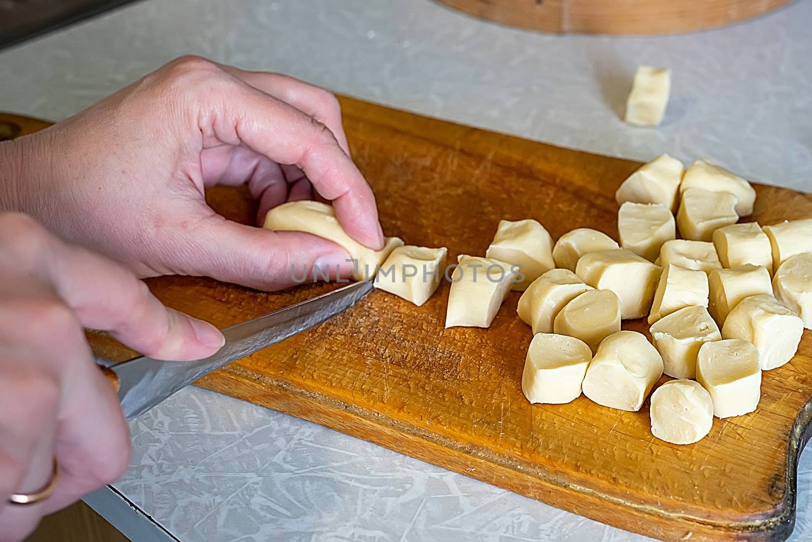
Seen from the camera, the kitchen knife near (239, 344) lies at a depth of 46.3 cm.
